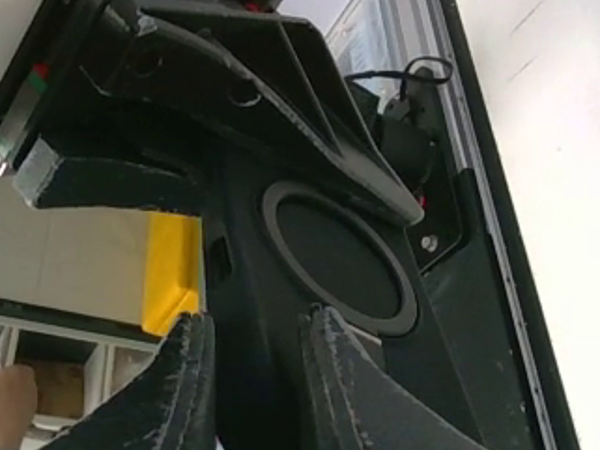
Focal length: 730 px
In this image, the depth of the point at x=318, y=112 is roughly 23.5 centimetres.
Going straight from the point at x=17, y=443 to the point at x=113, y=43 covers 95.0 centimetres.
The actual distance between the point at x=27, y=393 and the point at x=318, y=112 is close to 97.0 centimetres.
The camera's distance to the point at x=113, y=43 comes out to 17.6 centimetres.
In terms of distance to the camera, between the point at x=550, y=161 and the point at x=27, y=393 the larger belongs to the point at x=27, y=393.
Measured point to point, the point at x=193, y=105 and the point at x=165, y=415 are 12.8 centimetres apart.
